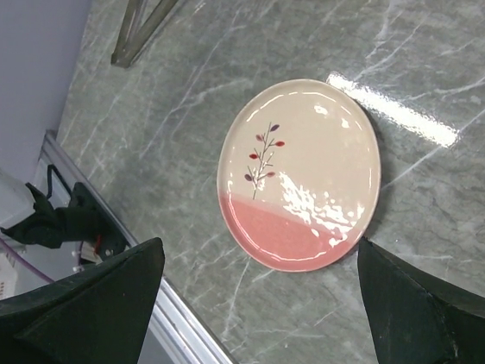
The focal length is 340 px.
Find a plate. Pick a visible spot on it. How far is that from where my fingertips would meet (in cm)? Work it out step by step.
Where the fingertips would meet: pixel (258, 247), depth: about 14.9 cm
Plate: pixel (297, 183), depth: about 37.3 cm
Ahead = object depth - fingertip depth = 37.3 - 14.9 = 22.4 cm
Right of the fingertips: about 3.5 cm
Down from the fingertips: about -4.2 cm
Total distance = sqrt(ahead^2 + right^2 + down^2) = sqrt(22.4^2 + 3.5^2 + (-4.2)^2) = 23.1 cm
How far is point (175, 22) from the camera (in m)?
0.505
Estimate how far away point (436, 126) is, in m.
0.299
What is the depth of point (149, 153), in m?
0.543
